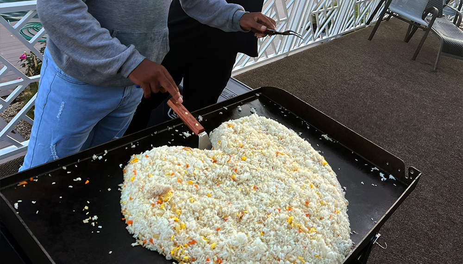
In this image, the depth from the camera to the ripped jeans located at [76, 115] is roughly 1.36 meters.
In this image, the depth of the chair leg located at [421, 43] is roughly 4.44 meters.
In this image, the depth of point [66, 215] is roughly 1.22 meters.
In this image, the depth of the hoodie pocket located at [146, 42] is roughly 1.36 meters.
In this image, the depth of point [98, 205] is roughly 1.28 meters.
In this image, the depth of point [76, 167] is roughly 1.36 meters.
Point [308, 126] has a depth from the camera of 1.83 meters.
